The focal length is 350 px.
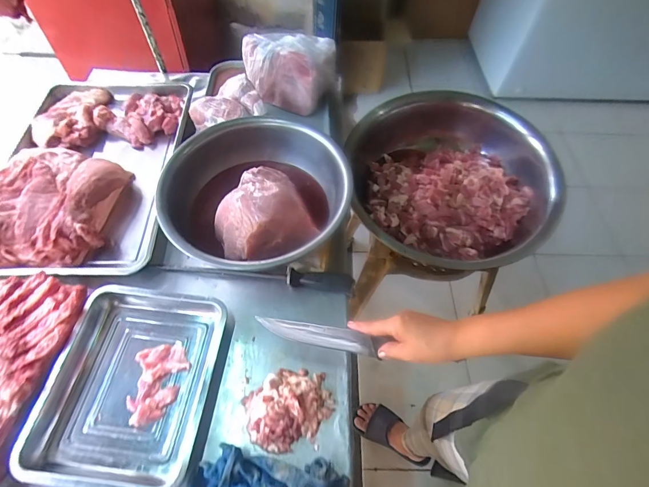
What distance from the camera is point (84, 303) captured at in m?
0.653

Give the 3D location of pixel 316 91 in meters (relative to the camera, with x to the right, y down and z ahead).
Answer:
(-0.022, -0.407, 0.949)

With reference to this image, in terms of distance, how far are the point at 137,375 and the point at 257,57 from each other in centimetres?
78.5

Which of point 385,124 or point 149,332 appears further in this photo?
point 385,124

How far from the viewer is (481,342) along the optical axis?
1.427 ft

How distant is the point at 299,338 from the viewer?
1.856 ft

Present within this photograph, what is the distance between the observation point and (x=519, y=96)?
207.3 cm

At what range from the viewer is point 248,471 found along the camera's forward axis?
529 millimetres

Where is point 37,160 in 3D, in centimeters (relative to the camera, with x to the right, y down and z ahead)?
(-63.5, -18.3, 78.5)

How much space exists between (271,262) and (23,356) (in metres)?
0.426

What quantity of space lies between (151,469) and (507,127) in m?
1.334

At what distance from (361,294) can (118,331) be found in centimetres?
75.9

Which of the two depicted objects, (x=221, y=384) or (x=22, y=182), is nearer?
(x=221, y=384)

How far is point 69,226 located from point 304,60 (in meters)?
0.649

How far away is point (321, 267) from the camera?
724 millimetres

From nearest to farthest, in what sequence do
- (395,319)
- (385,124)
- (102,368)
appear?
1. (395,319)
2. (102,368)
3. (385,124)

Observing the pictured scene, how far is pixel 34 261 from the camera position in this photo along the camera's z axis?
2.271 feet

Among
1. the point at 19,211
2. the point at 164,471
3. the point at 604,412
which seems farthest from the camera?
the point at 19,211

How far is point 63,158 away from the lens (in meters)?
0.814

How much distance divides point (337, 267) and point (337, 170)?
8.11 inches

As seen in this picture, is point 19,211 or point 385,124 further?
point 385,124

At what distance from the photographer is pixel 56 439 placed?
0.565 m

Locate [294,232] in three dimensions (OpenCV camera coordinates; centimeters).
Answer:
(-6.0, -2.1, 70.4)
